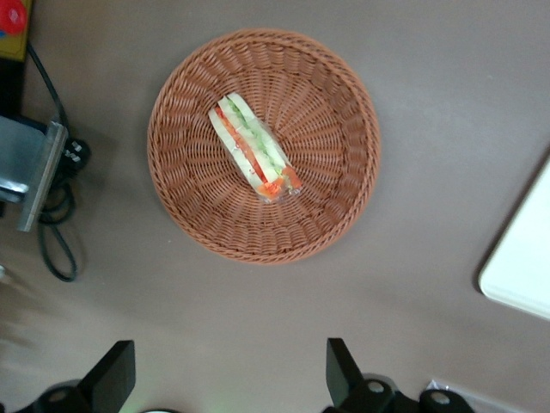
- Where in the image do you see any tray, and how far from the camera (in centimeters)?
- (x=524, y=268), 50.6 cm
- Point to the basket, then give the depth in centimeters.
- (x=335, y=207), 45.8 cm
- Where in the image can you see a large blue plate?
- Large blue plate not visible.
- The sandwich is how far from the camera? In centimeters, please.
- 37.8 cm.
